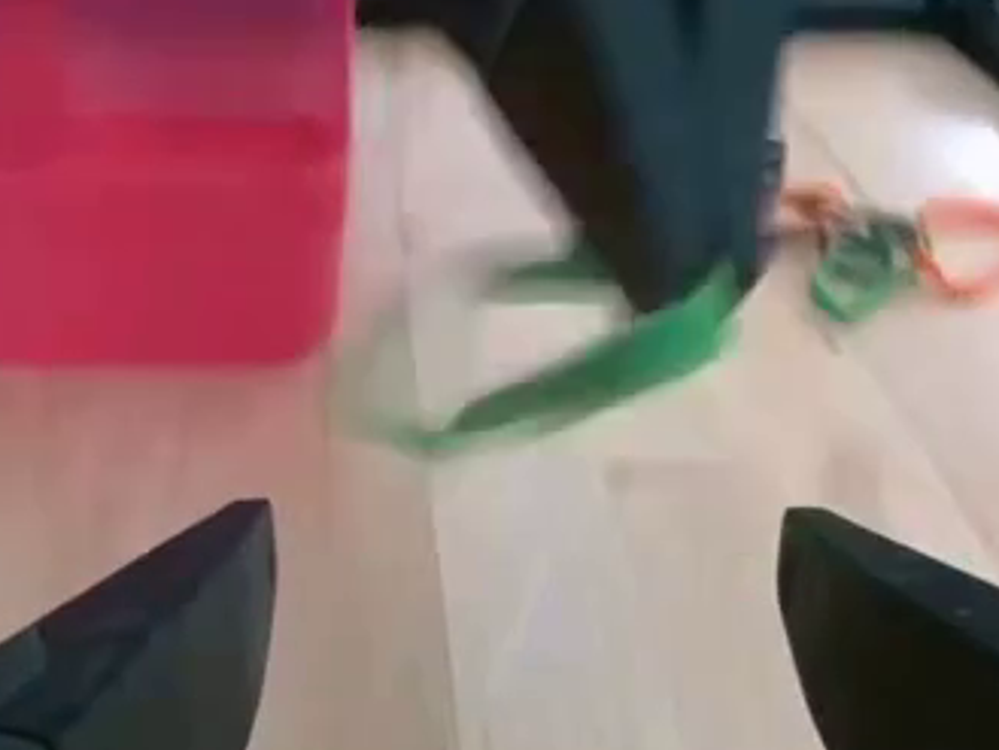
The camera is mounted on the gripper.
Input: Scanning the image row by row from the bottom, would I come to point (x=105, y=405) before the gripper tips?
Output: no
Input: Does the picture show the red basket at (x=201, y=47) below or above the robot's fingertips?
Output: above
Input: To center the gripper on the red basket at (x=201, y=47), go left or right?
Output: left
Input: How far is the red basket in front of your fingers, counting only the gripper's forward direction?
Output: 32.3 centimeters
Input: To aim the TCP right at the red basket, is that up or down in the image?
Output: up
